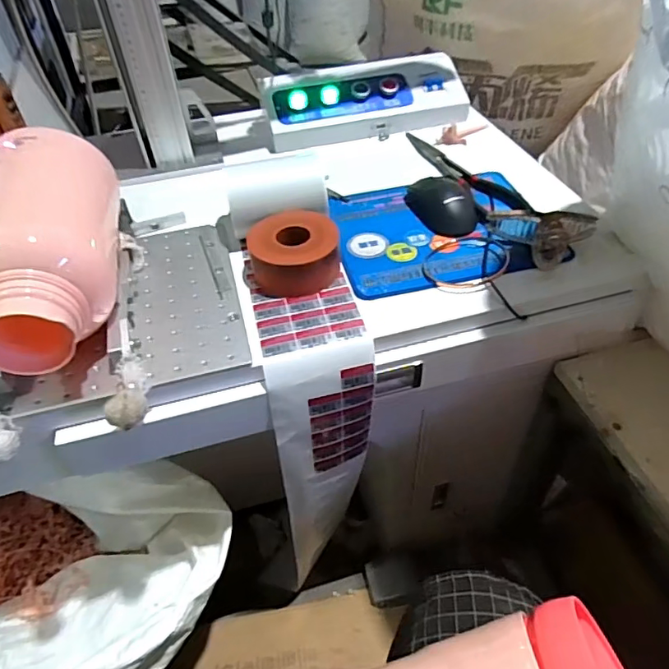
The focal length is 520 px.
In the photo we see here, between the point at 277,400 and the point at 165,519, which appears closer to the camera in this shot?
the point at 277,400

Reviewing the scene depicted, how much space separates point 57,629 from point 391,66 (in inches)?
37.27

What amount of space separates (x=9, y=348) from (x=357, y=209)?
1.372ft

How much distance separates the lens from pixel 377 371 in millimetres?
524

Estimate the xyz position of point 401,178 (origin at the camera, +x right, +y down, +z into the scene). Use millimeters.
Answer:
(92, -215, 713)

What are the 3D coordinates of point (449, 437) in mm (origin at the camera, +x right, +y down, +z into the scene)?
(152, 136, 682)

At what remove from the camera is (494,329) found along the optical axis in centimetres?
54.1

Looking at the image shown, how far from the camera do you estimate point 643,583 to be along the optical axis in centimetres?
63.9

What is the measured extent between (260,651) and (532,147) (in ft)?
3.559

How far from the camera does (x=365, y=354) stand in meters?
0.509

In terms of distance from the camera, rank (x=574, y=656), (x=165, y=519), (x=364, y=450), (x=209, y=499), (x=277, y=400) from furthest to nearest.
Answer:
(x=165, y=519)
(x=209, y=499)
(x=364, y=450)
(x=277, y=400)
(x=574, y=656)

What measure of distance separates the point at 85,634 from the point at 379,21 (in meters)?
1.219

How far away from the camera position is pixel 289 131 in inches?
30.63

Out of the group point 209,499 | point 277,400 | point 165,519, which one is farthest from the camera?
point 165,519

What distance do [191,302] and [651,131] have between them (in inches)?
17.57

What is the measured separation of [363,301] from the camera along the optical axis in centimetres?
54.6

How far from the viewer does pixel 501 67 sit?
0.987 metres

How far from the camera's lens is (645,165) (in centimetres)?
44.5

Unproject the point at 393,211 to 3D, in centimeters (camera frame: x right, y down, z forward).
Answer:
(7.4, -15.5, 65.3)

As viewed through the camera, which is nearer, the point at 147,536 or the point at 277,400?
the point at 277,400

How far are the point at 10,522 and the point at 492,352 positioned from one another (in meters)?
0.868

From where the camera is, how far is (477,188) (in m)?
0.672
